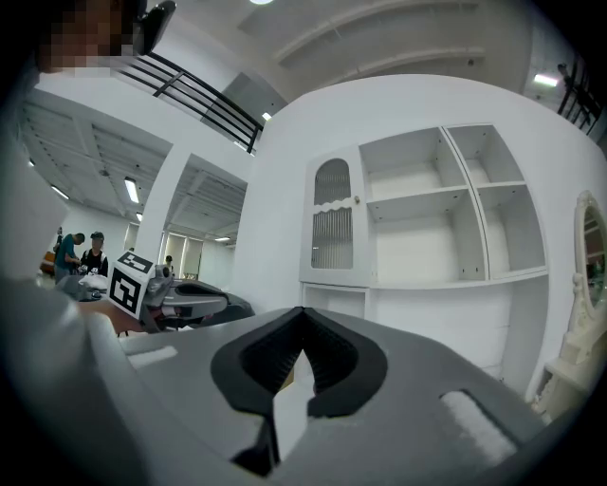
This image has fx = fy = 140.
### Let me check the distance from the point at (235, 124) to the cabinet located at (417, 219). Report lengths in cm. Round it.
The distance of the point at (235, 124) from the cabinet located at (417, 219) is about 260 cm.

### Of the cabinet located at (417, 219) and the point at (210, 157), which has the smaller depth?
When the cabinet located at (417, 219) and the point at (210, 157) are compared by distance to the camera, the closer is the cabinet located at (417, 219).

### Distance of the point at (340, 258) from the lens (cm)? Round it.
The camera sees the point at (340, 258) at a depth of 53 cm.

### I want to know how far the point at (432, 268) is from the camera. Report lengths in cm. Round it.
The distance between the lens and the point at (432, 268) is 50 cm.

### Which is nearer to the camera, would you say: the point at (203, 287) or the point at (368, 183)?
Between the point at (203, 287) and the point at (368, 183), the one that comes first in depth is the point at (203, 287).

